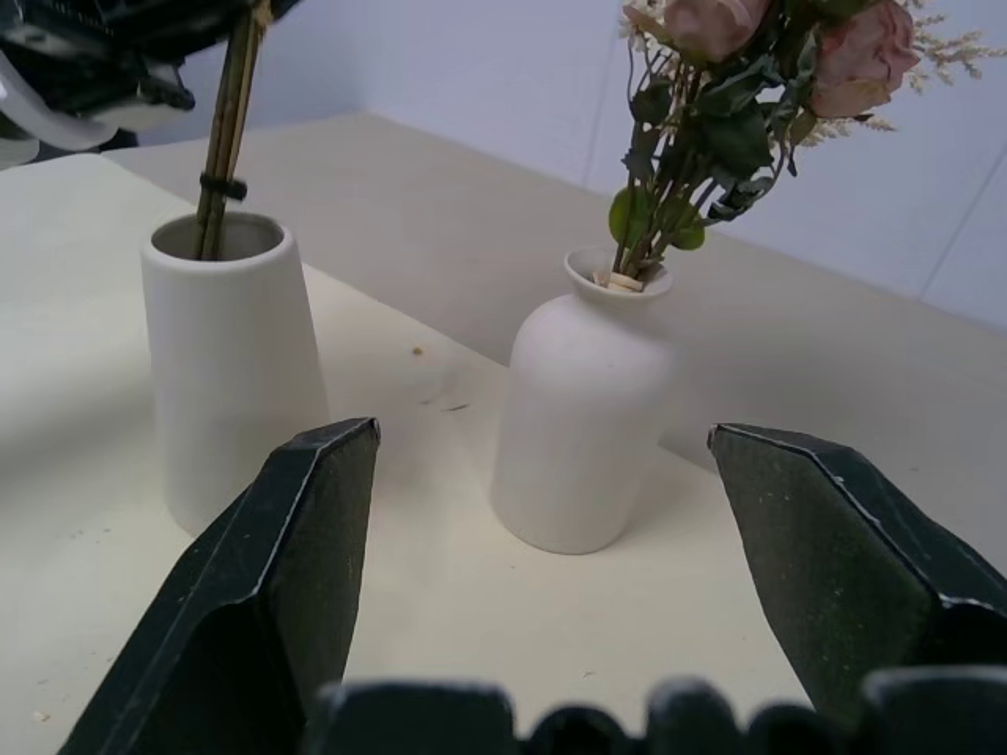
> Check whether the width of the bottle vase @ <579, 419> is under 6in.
yes
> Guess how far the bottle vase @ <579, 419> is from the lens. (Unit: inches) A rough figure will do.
10in
